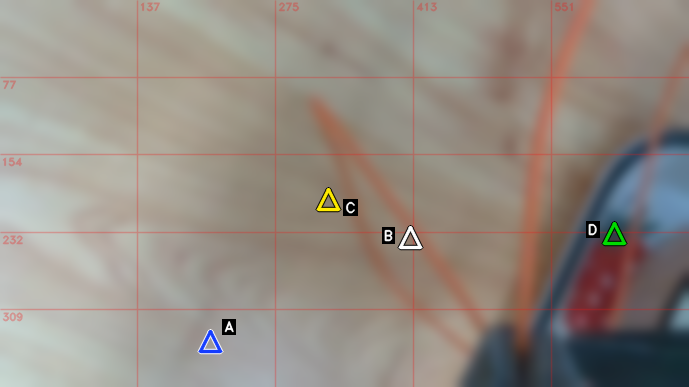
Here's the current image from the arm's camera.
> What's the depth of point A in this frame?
0.282 m.
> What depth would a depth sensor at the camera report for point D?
0.318 m.
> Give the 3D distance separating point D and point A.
0.157 m.
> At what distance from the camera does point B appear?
0.300 m.
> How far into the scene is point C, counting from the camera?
0.289 m.
